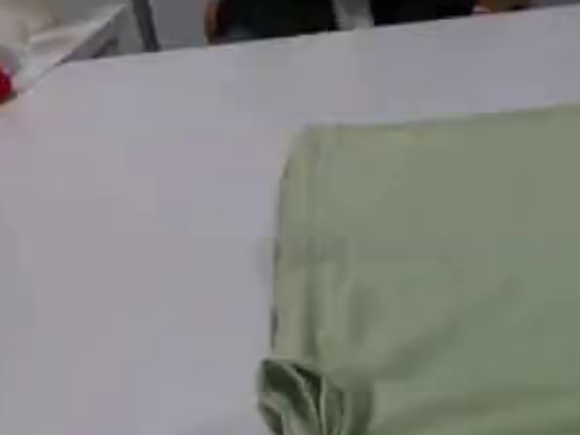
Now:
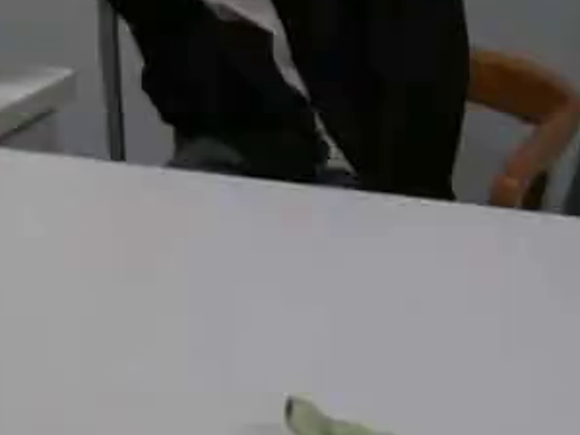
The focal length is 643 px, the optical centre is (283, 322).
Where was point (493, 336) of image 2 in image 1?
[415, 101]
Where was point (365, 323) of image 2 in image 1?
[346, 109]
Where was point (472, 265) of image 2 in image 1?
[409, 74]
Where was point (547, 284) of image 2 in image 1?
[452, 74]
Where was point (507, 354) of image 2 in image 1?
[421, 106]
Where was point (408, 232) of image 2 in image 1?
[374, 67]
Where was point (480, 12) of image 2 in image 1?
out of view
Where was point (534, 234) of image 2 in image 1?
[451, 53]
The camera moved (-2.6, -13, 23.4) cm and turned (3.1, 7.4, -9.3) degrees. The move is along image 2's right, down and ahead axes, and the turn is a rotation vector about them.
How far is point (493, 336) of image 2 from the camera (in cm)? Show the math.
Same point in image 1: (415, 101)
Lens distortion: small
With the camera's turn undone = (415, 101) rotated by (-3.1, -7.4, 9.3) degrees = (359, 160)
Disparity in y = 160 − 336 = -176 px
Pixels from centre = 160 − 322 = -162 px
Depth = (focal length × move down − pixels from centre × move ahead) / disparity = (643 × (-13) − (-162) × 23.4) / (-176) = (-8359 − (-3790.8)) / (-176) = -4568.2 / (-176) = 26.0 cm
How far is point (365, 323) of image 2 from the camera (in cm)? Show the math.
Same point in image 1: (346, 109)
Lens distortion: small
With the camera's turn undone = (346, 109) rotated by (-3.1, -7.4, 9.3) degrees = (293, 154)
Disparity in y = 154 − 323 = -169 px
Pixels from centre = 154 − 322 = -168 px
Depth = (focal length × move down − pixels from centre × move ahead) / disparity = (643 × (-13) − (-168) × 23.4) / (-169) = (-8359 − (-3931.2)) / (-169) = -4427.8 / (-169) = 26.2 cm
